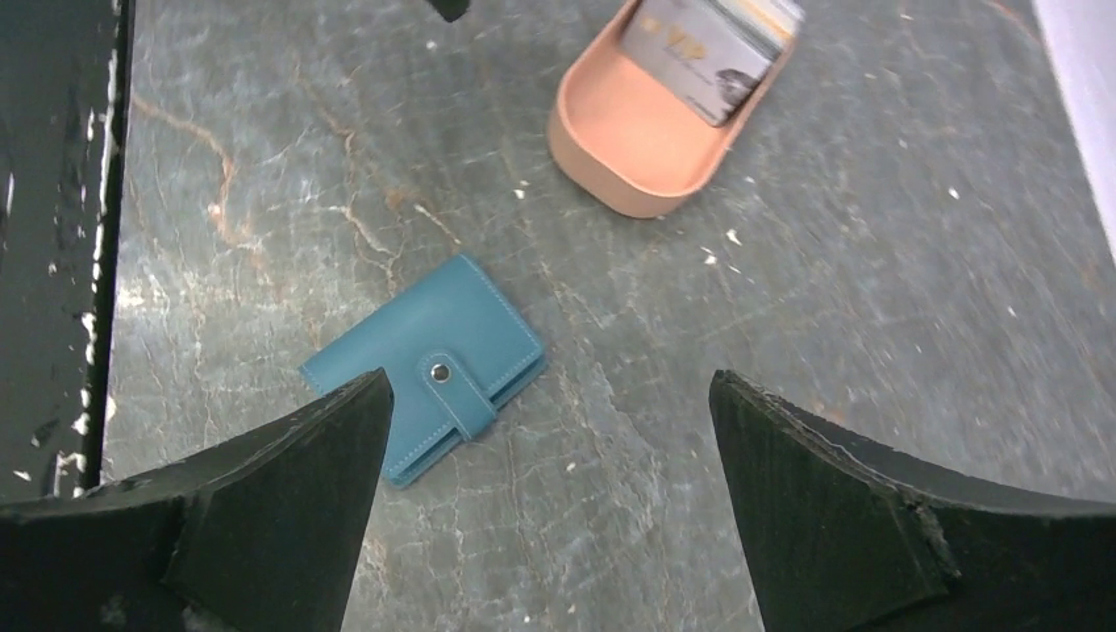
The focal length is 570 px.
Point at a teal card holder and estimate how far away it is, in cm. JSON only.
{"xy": [454, 345], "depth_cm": 29.1}
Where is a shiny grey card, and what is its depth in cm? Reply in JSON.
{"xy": [683, 42], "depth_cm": 35.6}
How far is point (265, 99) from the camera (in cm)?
31.9
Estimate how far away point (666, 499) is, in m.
0.323
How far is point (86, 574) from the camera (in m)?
0.054
